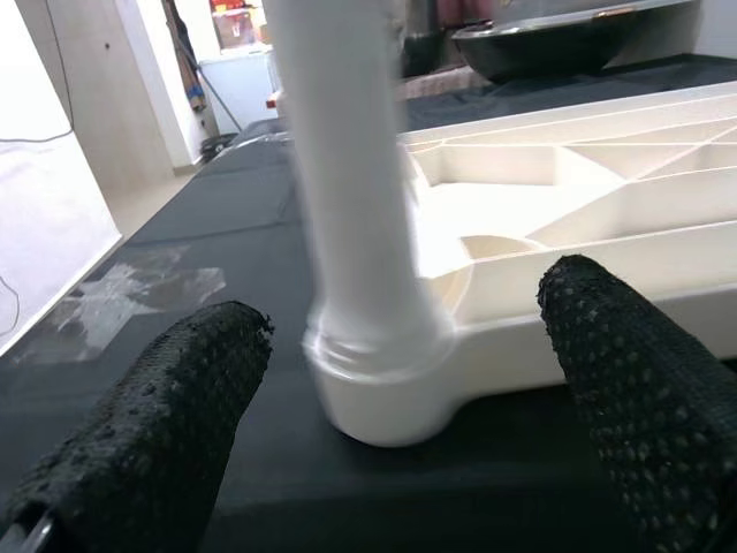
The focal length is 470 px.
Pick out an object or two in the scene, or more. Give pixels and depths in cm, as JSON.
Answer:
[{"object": "socket", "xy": [380, 386], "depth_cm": 15.6}]

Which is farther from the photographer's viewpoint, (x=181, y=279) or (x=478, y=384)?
(x=181, y=279)

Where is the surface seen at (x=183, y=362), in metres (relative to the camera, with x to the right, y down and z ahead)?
(-0.028, 0.014, 0.071)

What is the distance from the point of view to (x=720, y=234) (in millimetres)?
153

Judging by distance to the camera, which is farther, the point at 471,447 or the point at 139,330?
the point at 139,330

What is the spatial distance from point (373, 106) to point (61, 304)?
1.017 feet

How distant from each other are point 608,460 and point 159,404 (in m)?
0.069

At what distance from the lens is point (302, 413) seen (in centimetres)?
19.7

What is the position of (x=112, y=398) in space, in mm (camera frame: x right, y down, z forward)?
(-36, 17, 64)

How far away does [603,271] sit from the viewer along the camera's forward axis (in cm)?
8.9

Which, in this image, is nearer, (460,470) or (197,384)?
(197,384)

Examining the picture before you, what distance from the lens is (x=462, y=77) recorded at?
1.138m

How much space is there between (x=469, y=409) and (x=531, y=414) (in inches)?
0.91

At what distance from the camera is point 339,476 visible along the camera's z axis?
0.166 metres

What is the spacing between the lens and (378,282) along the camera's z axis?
143 mm

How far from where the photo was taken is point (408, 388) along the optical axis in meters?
0.158

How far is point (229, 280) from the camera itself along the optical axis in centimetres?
32.2

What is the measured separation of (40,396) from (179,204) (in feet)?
1.020
